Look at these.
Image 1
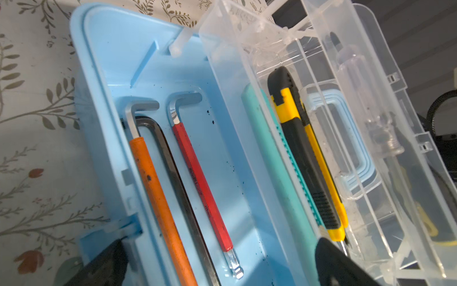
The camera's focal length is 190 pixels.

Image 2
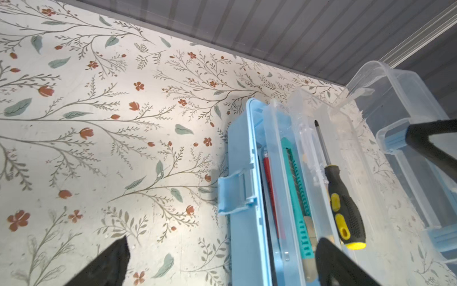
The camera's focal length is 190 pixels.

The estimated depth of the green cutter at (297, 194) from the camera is 10 in.
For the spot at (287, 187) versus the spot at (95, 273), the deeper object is the spot at (287, 187).
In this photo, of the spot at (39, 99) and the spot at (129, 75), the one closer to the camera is the spot at (39, 99).
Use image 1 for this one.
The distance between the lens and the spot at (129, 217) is 3 in.
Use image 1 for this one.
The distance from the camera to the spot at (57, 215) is 5 in.
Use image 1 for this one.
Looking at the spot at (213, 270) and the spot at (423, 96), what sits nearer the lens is the spot at (213, 270).
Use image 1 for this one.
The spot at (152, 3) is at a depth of 9 in.
